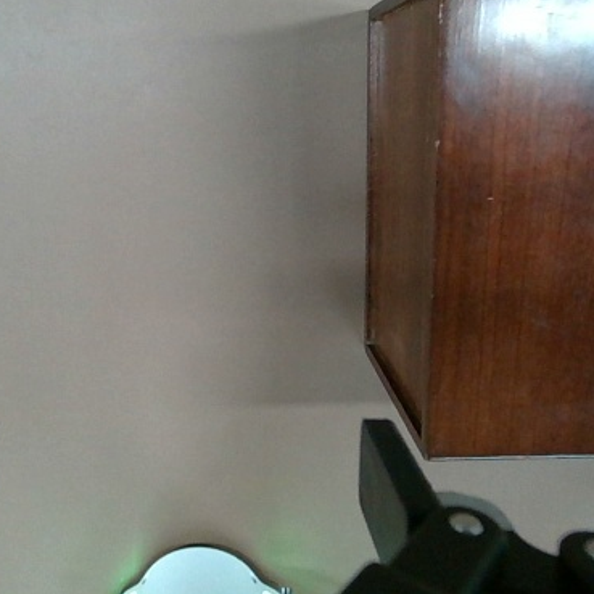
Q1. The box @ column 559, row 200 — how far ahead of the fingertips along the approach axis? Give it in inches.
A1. 10.1 inches.

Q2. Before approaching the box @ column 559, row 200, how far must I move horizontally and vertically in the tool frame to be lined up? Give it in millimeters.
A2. Right 240 millimeters, up 51 millimeters.

